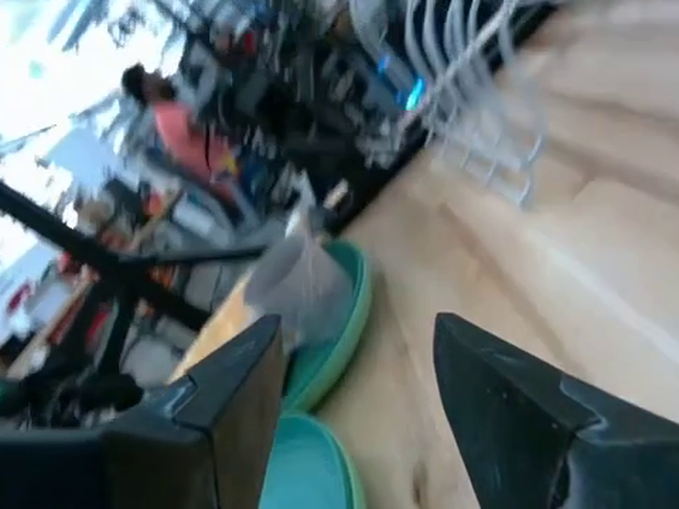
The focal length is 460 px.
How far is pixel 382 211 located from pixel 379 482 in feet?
1.187

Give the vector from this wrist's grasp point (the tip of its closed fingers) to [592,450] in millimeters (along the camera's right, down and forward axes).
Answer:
(25, 6, -53)

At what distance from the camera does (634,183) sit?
325 millimetres

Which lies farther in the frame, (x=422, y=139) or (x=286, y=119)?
(x=422, y=139)

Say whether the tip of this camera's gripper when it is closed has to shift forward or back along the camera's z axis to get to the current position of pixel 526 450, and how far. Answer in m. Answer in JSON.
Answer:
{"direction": "back", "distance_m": 0.039}

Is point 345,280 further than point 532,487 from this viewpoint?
Yes

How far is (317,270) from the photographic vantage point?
1.437 ft

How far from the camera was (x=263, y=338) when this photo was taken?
0.084 meters

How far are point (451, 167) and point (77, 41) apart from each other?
332.7cm

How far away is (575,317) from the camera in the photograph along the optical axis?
11.90 inches

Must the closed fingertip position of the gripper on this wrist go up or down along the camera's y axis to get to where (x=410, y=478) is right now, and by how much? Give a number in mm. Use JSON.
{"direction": "down", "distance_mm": 143}

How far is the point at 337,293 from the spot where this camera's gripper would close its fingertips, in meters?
0.349

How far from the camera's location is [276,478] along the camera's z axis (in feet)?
1.408

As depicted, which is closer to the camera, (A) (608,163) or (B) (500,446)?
(B) (500,446)

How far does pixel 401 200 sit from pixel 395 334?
0.715ft

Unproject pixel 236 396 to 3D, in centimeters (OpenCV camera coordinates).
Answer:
(-1.5, 2.0, 6.4)

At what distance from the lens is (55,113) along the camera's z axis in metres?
2.973

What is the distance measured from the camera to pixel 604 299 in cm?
29.4

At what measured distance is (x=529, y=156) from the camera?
0.438 meters

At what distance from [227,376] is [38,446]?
0.037 meters

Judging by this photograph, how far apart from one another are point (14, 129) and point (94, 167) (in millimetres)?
561

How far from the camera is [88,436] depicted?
3.4 centimetres

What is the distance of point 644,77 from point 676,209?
150mm

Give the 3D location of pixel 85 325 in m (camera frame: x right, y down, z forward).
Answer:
(-0.364, 0.102, 0.638)

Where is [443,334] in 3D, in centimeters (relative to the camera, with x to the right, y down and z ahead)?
(2.3, 1.8, 10.4)

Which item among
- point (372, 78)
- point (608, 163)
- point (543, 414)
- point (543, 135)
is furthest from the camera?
point (372, 78)

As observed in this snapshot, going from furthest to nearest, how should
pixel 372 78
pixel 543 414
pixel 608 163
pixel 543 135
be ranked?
1. pixel 372 78
2. pixel 543 135
3. pixel 608 163
4. pixel 543 414
